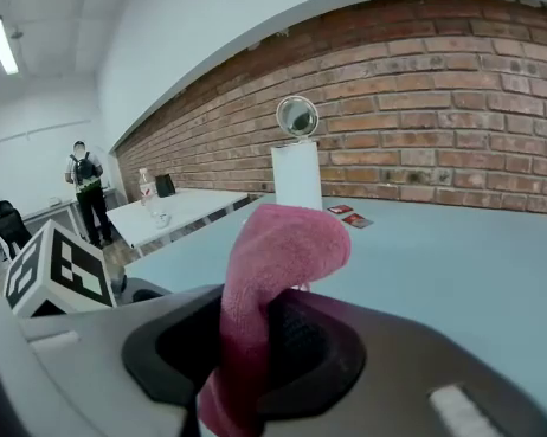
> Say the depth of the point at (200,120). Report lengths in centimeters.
About 91.3 centimeters from the camera.
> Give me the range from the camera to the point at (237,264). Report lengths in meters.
About 0.095 meters from the camera.
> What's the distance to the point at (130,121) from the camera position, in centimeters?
Around 124.3 centimeters.
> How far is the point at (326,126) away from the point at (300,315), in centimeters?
Straight line: 65.6 centimeters.
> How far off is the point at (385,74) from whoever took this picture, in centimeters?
41.2 centimeters from the camera.
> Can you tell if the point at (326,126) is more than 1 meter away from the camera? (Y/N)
N
